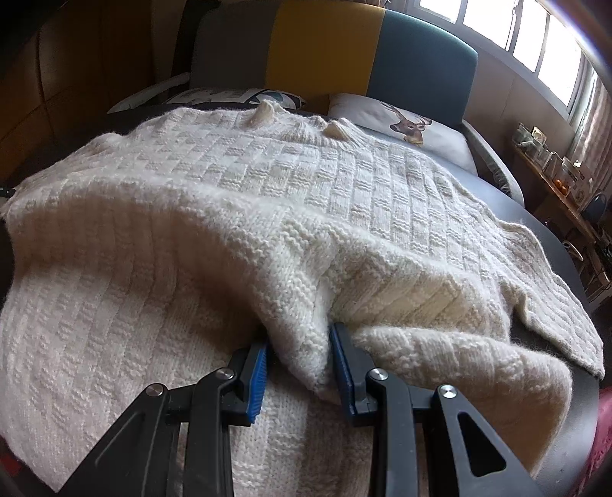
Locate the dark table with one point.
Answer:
(574, 413)

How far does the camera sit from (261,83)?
26.40 inches

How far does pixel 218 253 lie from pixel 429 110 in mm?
879

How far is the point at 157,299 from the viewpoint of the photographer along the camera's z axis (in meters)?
0.120

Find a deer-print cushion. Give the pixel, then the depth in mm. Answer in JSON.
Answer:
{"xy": [413, 130], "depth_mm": 525}

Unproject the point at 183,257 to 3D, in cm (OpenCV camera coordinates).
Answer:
(-6.6, -0.5, 11.9)

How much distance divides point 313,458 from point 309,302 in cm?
7.8

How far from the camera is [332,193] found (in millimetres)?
181

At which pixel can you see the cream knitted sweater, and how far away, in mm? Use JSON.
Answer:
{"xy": [237, 214], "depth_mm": 109}

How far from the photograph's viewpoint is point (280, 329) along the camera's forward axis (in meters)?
0.098

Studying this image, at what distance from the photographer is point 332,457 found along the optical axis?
0.084 m

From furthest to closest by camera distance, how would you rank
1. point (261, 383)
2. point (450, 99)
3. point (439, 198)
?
point (450, 99), point (439, 198), point (261, 383)

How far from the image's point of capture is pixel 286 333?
0.097 meters

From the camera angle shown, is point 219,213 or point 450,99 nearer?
point 219,213

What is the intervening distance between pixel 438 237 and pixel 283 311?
0.145 metres

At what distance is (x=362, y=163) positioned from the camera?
21.7 cm

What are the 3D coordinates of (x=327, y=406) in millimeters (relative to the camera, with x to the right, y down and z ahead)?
(13, 69, 99)

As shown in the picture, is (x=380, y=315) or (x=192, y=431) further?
(x=380, y=315)

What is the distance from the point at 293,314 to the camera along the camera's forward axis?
0.099 metres

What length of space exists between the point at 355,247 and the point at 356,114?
61.0cm
